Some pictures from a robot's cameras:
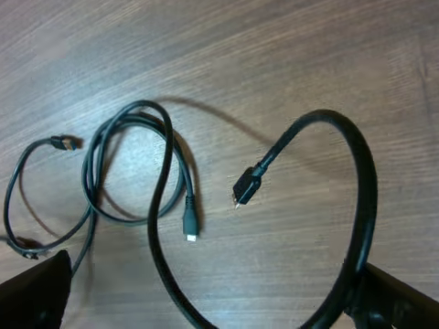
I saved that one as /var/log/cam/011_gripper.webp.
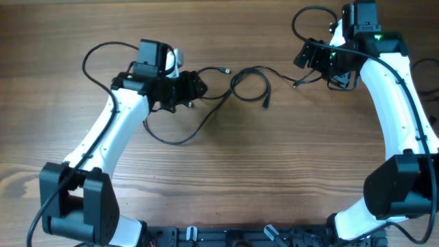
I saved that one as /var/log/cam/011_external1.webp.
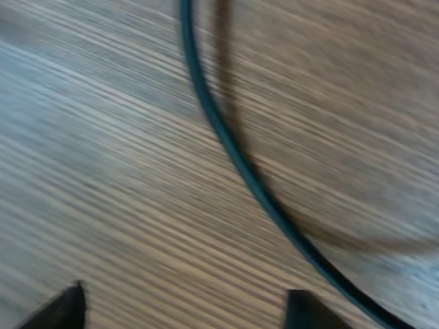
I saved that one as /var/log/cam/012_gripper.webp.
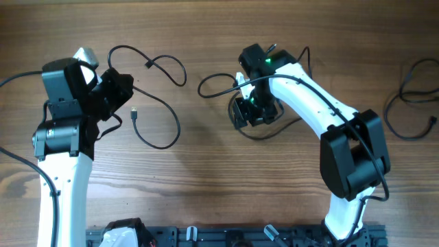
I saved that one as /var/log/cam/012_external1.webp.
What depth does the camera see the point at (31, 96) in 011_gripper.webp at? About 33.0 cm
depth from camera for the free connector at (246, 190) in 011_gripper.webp About 26.3 cm
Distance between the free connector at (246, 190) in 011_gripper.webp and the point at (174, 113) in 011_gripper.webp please About 9.7 cm
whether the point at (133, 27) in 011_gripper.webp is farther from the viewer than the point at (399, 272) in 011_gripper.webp Yes
